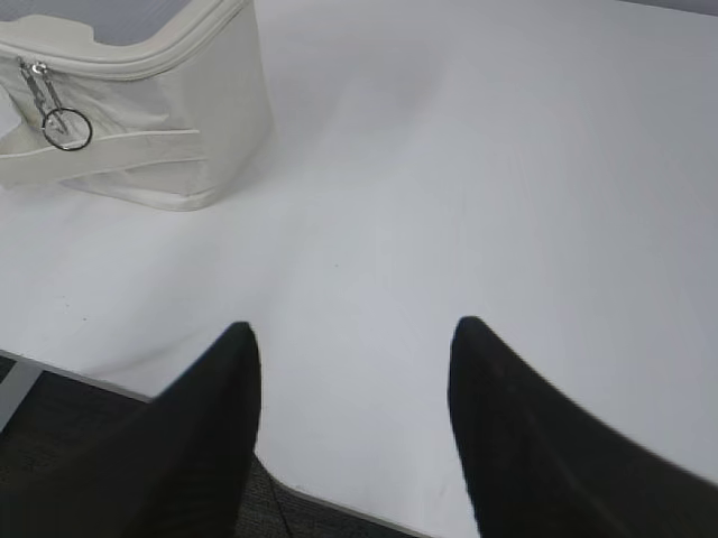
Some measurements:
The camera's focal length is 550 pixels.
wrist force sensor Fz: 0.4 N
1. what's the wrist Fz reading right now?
The wrist Fz reading is 0.4 N.
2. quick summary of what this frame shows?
A cream zippered pouch or bag sits at the upper left of a mostly empty white table, with two dark gripper fingers in the foreground.
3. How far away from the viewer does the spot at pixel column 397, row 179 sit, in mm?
about 452 millimeters
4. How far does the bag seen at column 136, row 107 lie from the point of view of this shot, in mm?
about 360 millimeters
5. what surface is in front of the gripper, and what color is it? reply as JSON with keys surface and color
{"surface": "table", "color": "white"}
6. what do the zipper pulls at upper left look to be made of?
Silvery metal
